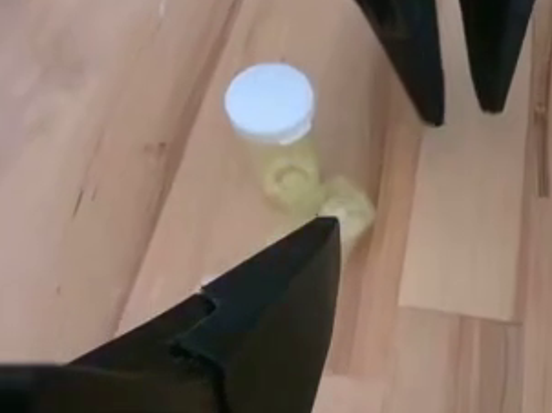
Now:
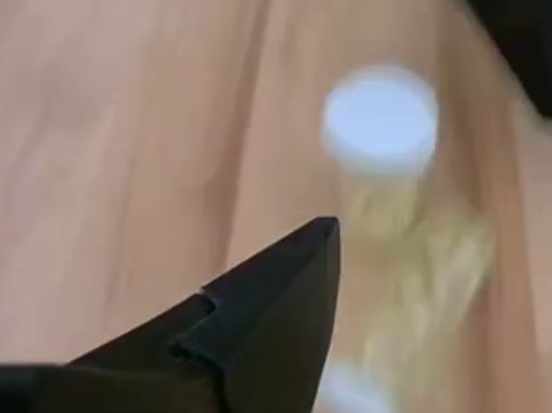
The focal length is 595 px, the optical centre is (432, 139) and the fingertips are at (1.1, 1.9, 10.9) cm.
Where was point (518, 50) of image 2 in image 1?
[401, 59]
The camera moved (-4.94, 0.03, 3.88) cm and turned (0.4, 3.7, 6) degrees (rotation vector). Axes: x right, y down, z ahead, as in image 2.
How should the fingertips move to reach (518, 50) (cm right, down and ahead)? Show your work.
Same point in image 1: (401, 59)
Lens distortion: small
Corrected for the turn = (401, 59) rotated by (-0.4, -3.7, -6) degrees = (354, 68)
Disparity in x = 354 - 518 = -164 px
Pixels from centre = 354 - 432 = -78 px
Depth = (focal length × move right - pixels from centre × move ahead) / disparity = (595 × (-4.94) - (-78) × 3.88) / (-164) = (-2939.3 - (-302.64)) / (-164) = -2636.66 / (-164) = 16.1 cm
Right of the camera = (x - centre x) × depth / focal length = (518 - 432) × 16.1 / 595 = 2.3 cm
Down from the camera = (y - centre y) × depth / focal length = (50 - 139) × 16.1 / 595 = -2.4 cm
From the fingertips = (right, down, depth) - fingertips = (2.3, -2.4, 16.1) - (1.1, 1.9, 10.9) = (1.2, -4.3, 5.2) cm
Between the fingers? no
